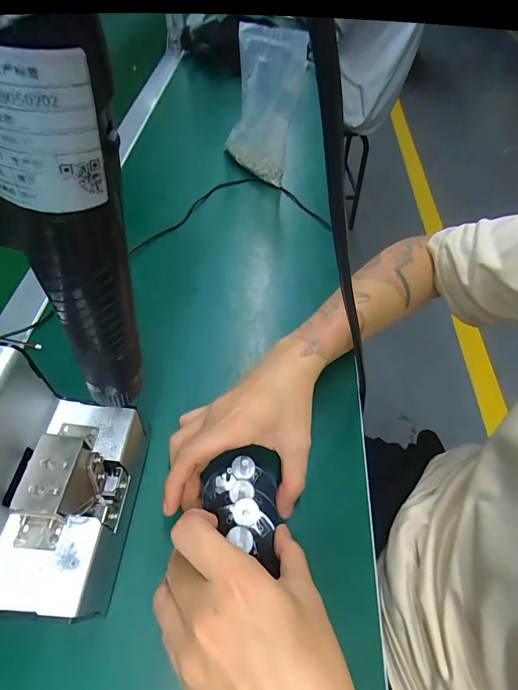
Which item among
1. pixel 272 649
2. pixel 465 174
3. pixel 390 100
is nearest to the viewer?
pixel 272 649

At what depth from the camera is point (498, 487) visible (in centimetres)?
29.1

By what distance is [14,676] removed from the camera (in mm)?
230

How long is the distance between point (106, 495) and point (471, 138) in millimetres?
1680

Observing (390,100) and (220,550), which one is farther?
(390,100)

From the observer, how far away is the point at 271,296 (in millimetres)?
546

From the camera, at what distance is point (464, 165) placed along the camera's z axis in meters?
1.42

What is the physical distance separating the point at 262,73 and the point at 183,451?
56.4 cm

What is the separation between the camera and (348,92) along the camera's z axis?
1.19 m

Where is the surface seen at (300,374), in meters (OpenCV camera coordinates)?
(0.035, 0.026, 0.308)

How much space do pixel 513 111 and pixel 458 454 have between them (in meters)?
1.59

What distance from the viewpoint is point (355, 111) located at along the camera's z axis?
4.079 ft

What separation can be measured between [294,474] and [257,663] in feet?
0.43

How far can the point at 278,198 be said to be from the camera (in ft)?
1.91

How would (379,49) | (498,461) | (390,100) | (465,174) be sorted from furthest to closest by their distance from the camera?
(465,174), (390,100), (379,49), (498,461)

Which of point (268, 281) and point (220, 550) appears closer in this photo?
point (220, 550)

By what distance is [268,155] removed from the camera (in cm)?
57.9

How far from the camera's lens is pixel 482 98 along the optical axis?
4.373ft

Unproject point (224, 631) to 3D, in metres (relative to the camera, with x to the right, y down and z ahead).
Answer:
(-0.017, 0.141, 0.178)

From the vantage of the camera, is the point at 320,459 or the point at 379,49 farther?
the point at 379,49

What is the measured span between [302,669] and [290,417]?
0.15m

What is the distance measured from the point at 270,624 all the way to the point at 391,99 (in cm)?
156.7

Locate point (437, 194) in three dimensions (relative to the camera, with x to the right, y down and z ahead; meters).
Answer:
(0.704, -0.594, 1.422)
